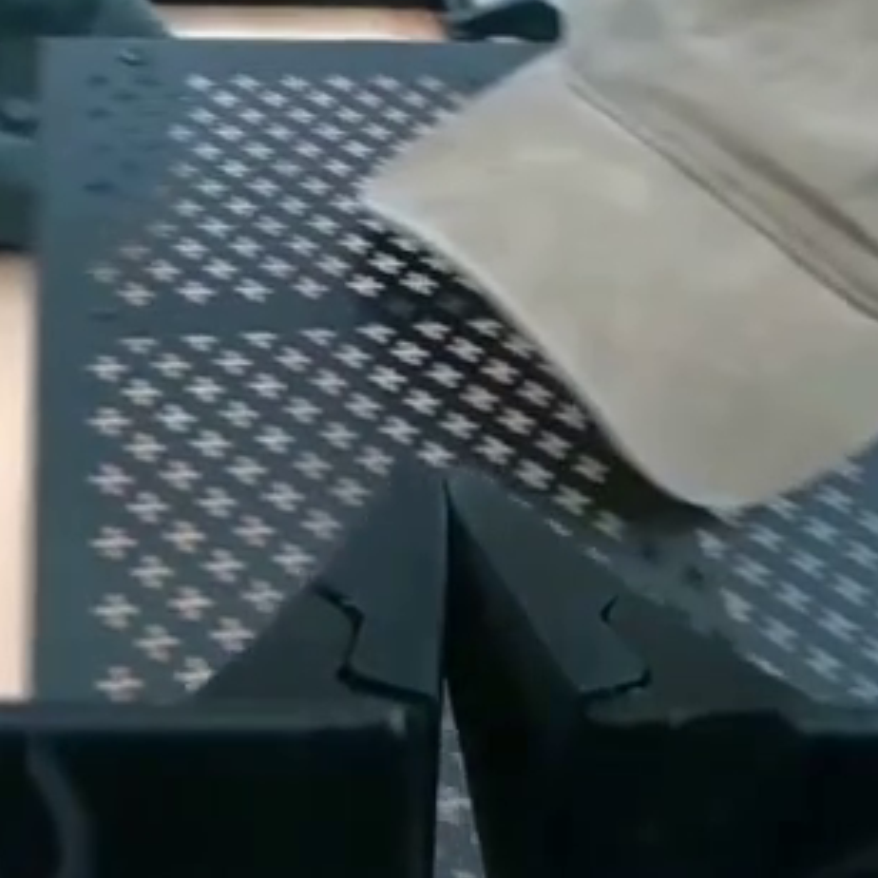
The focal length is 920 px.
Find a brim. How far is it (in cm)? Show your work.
Pixel: (739, 377)
Edges: (430, 133), (847, 456)
Size in the image = √((847 - 430)² + (456 - 133)²) = 527 px
Actual size ≈ 14.9 cm
Depth = focal length · actual size / size in the image = 920 · 14.9 / 527 = 26.0 cm
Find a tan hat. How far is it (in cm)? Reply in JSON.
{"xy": [753, 195], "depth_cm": 26.0}
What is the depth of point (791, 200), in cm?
25.8
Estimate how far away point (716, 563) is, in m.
0.224
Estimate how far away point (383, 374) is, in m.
0.241
